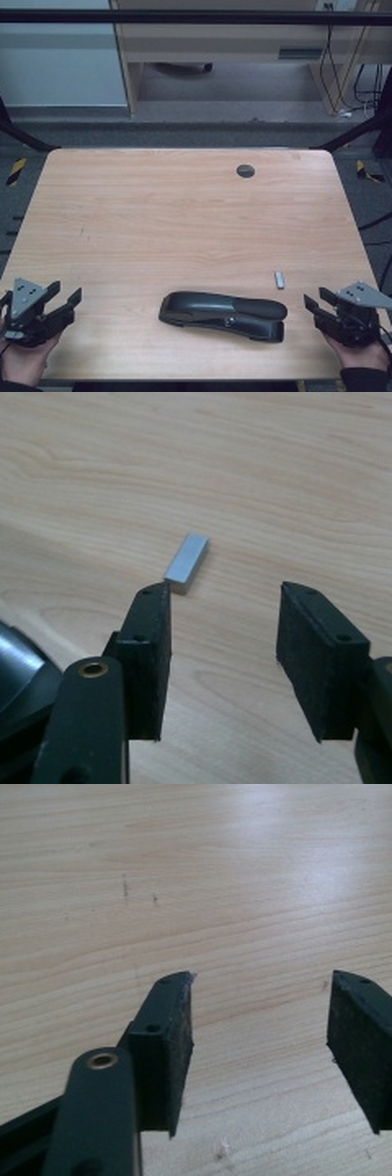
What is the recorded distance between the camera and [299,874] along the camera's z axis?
0.284 meters

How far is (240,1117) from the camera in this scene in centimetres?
16.2

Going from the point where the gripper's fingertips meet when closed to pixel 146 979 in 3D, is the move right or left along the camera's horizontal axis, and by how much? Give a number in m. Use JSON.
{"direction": "left", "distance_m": 0.048}

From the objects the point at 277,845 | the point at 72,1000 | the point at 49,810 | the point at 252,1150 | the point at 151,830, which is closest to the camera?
the point at 252,1150

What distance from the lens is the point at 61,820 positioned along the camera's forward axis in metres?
0.351

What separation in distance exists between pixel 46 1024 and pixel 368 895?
0.790ft

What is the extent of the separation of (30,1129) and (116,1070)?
0.060 ft

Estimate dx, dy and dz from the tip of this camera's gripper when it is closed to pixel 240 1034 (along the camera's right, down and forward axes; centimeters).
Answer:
(0.6, 2.2, 7.8)

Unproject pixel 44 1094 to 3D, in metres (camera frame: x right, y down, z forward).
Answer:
(-0.071, 0.055, 0.174)

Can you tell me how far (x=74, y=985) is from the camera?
217 mm

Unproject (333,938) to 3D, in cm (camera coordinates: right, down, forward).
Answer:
(9.4, -2.9, 23.5)

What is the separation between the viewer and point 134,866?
298 mm

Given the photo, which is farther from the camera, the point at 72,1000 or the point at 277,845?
the point at 277,845

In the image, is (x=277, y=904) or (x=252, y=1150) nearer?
(x=252, y=1150)

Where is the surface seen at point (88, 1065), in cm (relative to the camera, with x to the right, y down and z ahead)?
(-2.0, 1.7, 7.0)

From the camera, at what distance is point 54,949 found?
238mm

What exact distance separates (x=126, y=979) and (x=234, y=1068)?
0.086m

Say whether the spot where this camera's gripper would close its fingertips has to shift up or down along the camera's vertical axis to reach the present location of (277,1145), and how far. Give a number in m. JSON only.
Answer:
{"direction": "down", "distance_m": 0.066}

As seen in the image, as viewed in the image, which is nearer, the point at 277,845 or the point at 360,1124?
the point at 360,1124

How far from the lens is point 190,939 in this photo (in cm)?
23.9

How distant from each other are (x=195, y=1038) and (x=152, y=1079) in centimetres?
11.5

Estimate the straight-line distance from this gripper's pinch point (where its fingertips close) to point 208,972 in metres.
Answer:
0.109

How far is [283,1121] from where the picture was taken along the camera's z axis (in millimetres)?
160

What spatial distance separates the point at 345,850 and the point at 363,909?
82 mm

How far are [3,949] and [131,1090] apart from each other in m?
0.213

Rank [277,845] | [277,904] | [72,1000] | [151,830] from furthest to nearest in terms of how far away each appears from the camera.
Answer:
[151,830], [277,845], [277,904], [72,1000]

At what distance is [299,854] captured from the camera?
0.993 feet
